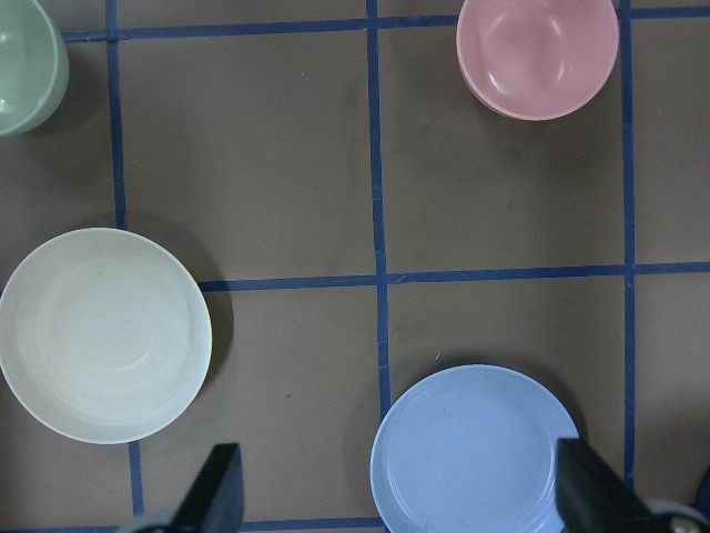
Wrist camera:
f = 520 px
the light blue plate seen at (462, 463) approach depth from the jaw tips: 32.7 cm
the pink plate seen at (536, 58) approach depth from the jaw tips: 34.3 cm
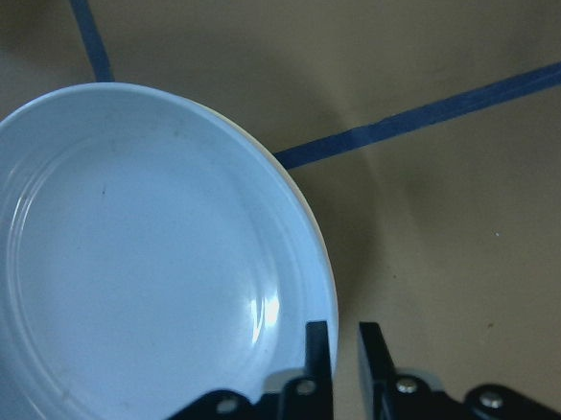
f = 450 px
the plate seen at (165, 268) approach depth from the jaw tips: 6.1 cm
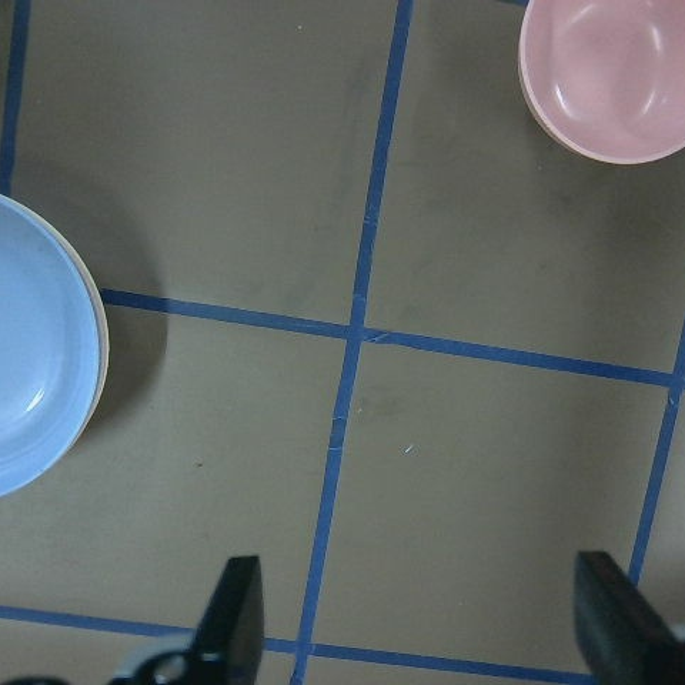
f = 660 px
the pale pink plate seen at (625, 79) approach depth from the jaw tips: 31.0 cm
